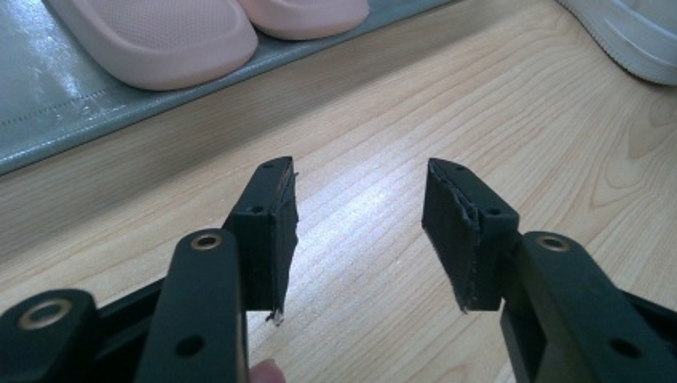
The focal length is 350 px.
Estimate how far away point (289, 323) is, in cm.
14.9
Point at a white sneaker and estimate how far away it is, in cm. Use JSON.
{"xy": [631, 26], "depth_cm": 30.5}
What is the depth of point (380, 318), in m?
0.157
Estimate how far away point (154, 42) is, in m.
0.176
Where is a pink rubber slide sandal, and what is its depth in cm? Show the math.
Pixel: (168, 43)
Opposite edges: (83, 45), (256, 45)
Apparent size = 256 - 83 = 173 px
Real size ~ 9.2 cm
Depth = focal length * real size / apparent size = 350 * 9.2 / 173 = 18.6 cm
